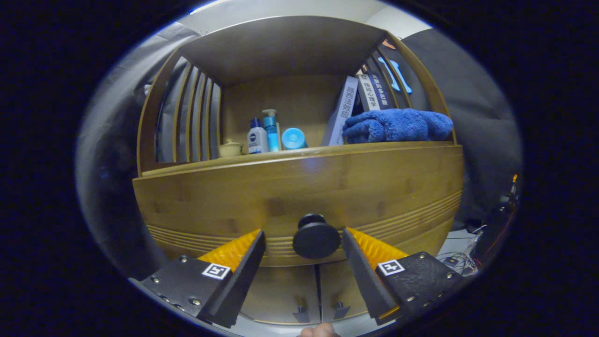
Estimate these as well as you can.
Relative to the camera, is the small cup @ (230,149) nearer than the folded blue towel @ (397,124)?
no

Estimate the camera's range to the blue lid @ (294,139). Answer in m.
0.196

Say whether the spot at (308,139) is located less than 1 m from the camera that shot this.
yes

Does the spot at (425,163) appear deeper in the image than the spot at (367,114)?
no

How much distance lies between the spot at (382,78) and the small cup @ (230,149), point to point, in m?
0.498

How far away does the spot at (242,97) sit from the point where this was shot, in m?
0.472

